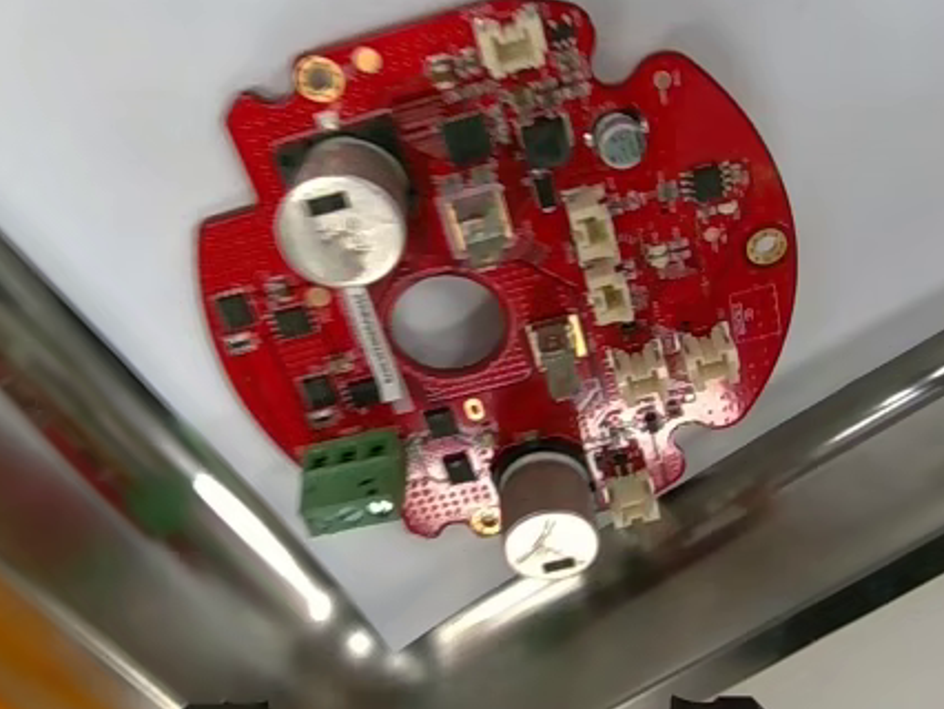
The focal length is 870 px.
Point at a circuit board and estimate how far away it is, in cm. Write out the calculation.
Position in the image: (648, 258)
Edge pixels: (200, 284), (795, 245)
Size in the image = √((795 - 200)² + (284 - 245)²) = 596 px
Actual size ≈ 9.0 cm
Depth = focal length · actual size / size in the image = 870 · 9.0 / 596 = 13.1 cm
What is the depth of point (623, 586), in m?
0.166
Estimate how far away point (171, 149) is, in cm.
12.2
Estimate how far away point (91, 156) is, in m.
0.121
